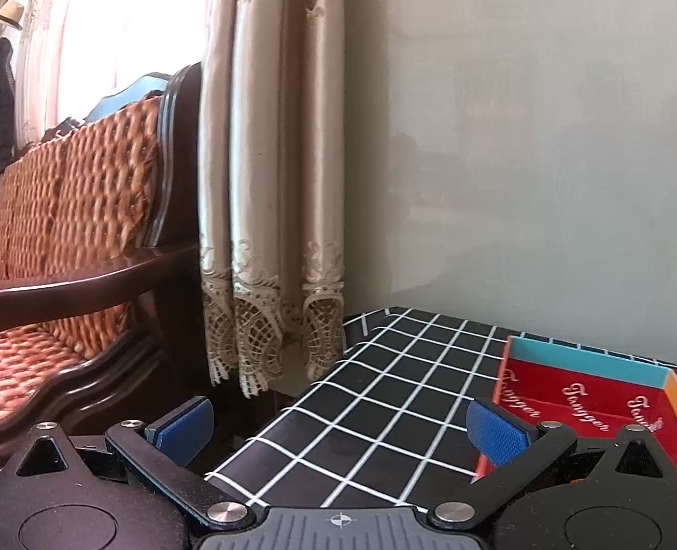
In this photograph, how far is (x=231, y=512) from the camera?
5.8cm

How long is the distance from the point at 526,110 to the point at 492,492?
0.502 meters

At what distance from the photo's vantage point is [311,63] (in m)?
0.471

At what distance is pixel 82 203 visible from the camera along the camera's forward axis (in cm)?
68.9

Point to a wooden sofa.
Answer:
[57, 271]

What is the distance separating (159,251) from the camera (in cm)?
55.2

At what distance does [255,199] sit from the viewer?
19.06 inches

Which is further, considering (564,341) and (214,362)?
(214,362)

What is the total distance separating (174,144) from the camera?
1.848 ft

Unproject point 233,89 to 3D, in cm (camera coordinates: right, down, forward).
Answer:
(-13.5, -24.2, 45.0)

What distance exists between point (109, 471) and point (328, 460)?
19.2 centimetres

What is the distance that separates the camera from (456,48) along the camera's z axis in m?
0.457

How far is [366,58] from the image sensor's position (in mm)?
523

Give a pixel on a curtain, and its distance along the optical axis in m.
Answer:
(269, 183), 0.490 m

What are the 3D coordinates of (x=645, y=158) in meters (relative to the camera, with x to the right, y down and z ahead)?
(0.389, -0.159, 0.365)

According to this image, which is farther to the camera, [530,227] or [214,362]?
[214,362]

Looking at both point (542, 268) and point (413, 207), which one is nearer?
point (542, 268)

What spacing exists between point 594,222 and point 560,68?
0.209 m

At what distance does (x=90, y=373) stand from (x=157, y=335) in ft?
0.430
